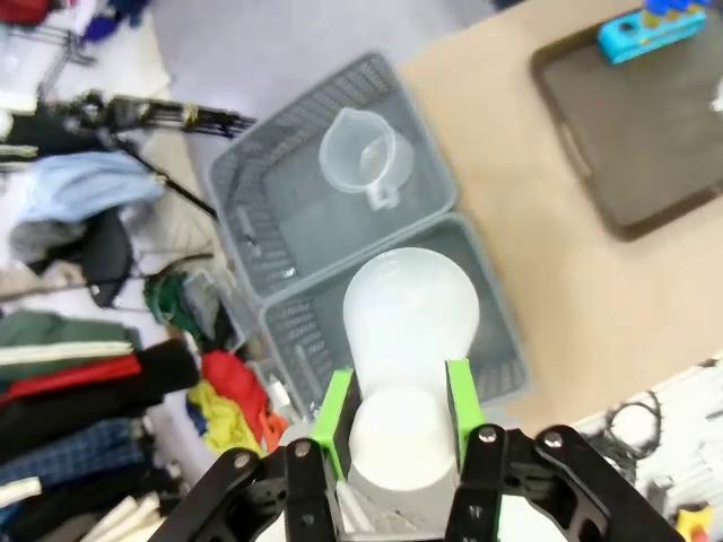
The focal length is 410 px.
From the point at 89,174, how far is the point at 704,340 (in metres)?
2.03

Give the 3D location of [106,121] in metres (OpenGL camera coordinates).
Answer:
(-0.678, 0.410, -0.875)

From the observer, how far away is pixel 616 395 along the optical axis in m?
0.51

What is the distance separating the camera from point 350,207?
0.61 meters

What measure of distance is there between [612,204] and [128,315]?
7.547 feet

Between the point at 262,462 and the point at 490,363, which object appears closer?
the point at 262,462

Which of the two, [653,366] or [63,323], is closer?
[653,366]

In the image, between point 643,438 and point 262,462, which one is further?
point 643,438

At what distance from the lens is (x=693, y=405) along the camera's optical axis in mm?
568

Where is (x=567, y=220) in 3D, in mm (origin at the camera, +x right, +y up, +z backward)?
(277, 77, -510)

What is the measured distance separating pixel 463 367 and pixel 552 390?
49.0 cm

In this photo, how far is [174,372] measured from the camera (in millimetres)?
1452

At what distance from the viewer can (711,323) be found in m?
0.44

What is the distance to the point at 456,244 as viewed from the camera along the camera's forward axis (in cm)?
56.6

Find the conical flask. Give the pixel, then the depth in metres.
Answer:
[409,311], 0.192 metres

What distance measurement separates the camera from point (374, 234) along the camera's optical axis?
60.8cm

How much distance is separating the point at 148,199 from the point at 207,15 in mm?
1036

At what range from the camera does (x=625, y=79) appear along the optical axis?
44.3cm
